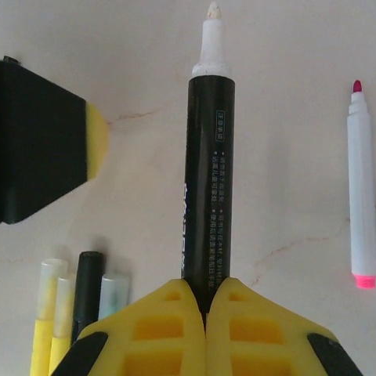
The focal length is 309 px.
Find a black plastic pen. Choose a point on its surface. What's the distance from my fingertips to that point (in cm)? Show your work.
Where the fingertips would meet: at (206, 298), depth ≈ 9.4 cm
Black plastic pen: at (208, 180), depth ≈ 8.9 cm
Ahead = object depth - fingertip depth = 8.9 - 9.4 = -0.5 cm
Right of the fingertips ≈ 0.0 cm
Down from the fingertips ≈ -3.6 cm
Straight-line distance = √(ahead² + right² + down²) = √((-0.5)² + 0.0² + (-3.6)²) = 3.6 cm
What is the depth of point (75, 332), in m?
0.178
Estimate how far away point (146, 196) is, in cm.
17.8
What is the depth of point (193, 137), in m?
0.091
